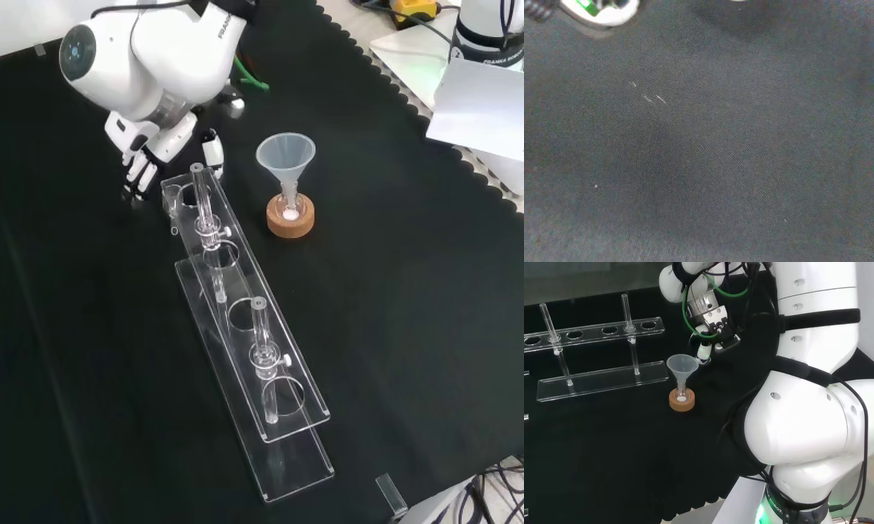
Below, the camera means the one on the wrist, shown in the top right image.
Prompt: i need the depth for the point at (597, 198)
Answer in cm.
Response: Around 14.6 centimetres

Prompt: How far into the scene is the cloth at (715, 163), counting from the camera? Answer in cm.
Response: Around 15.5 centimetres

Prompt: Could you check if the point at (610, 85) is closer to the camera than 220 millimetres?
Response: Yes

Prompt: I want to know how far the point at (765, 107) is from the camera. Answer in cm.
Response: Around 16.4 centimetres

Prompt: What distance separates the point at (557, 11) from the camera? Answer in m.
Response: Around 0.163 metres

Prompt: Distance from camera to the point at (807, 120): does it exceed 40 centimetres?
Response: No

